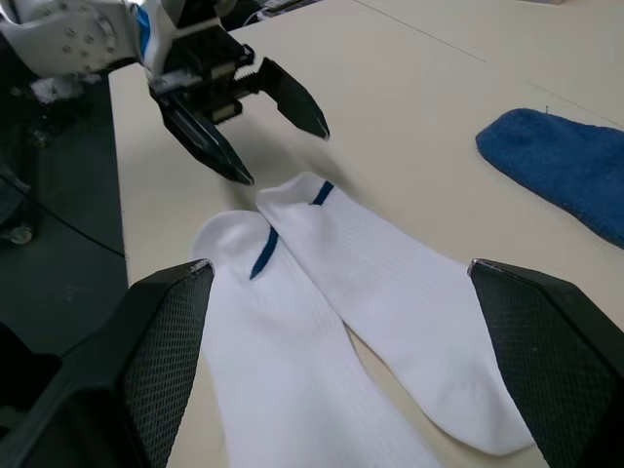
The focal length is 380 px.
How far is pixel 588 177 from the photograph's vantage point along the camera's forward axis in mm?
257

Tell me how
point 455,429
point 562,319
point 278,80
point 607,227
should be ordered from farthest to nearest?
point 278,80, point 607,227, point 455,429, point 562,319

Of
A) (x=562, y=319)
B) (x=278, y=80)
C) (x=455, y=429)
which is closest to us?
(x=562, y=319)

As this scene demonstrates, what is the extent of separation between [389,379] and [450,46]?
1.318 feet

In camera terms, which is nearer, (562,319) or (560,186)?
(562,319)

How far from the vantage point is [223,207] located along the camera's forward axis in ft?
0.968

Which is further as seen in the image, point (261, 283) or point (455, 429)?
point (261, 283)

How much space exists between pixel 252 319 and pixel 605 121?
1.040 feet

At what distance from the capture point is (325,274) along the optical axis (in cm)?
23.8

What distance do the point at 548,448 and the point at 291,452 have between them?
129 millimetres

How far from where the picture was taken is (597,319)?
0.213 ft

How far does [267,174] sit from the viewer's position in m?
0.315

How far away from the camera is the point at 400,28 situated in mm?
490

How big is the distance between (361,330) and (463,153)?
175 mm

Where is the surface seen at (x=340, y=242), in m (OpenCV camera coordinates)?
(0.020, 0.007, 0.255)

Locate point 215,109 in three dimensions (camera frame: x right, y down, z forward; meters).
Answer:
(-0.070, -0.090, 0.280)

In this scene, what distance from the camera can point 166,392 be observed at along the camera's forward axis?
0.227ft

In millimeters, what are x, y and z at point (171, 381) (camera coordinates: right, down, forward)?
(-27, 29, 72)

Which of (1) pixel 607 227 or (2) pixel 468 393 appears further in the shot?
(1) pixel 607 227

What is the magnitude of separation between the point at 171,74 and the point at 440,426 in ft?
0.856

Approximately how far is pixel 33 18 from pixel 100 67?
45 millimetres

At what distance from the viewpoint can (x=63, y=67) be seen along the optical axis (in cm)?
26.3

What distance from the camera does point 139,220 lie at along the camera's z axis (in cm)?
30.0
